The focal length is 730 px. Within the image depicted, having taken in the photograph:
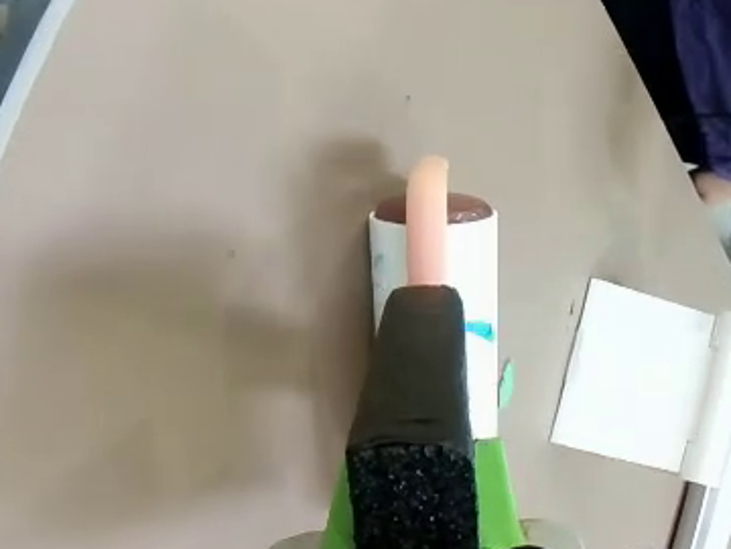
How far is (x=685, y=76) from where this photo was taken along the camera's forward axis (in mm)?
621

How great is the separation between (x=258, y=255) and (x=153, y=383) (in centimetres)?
5.1

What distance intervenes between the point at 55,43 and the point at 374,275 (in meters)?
0.14

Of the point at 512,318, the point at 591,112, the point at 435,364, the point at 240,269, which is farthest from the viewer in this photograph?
the point at 591,112

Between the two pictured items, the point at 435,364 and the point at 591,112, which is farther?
the point at 591,112

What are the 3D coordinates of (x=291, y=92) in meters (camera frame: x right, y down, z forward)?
(-0.024, -0.057, 0.224)

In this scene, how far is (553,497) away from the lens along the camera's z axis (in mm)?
432

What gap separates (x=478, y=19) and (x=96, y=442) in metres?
0.23

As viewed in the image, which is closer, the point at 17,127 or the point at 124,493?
the point at 17,127

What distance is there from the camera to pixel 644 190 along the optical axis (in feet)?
1.60

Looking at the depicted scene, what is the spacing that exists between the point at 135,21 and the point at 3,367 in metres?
0.09

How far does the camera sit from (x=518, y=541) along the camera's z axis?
0.372ft

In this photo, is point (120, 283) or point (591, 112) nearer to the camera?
point (120, 283)

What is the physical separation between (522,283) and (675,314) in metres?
0.13

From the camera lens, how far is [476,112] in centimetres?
30.5

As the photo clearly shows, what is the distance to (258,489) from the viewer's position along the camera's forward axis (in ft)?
0.77

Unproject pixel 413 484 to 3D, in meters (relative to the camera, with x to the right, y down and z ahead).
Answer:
(0.007, 0.031, 0.106)

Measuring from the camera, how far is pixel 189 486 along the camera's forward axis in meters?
0.21

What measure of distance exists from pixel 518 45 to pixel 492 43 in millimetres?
25

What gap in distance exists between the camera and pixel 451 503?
105 millimetres

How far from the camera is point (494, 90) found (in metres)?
0.32

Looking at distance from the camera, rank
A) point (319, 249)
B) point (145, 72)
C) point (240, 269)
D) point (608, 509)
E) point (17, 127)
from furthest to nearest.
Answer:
point (608, 509) > point (319, 249) > point (240, 269) > point (145, 72) > point (17, 127)

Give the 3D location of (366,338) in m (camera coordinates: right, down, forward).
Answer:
(0.000, 0.024, 0.270)
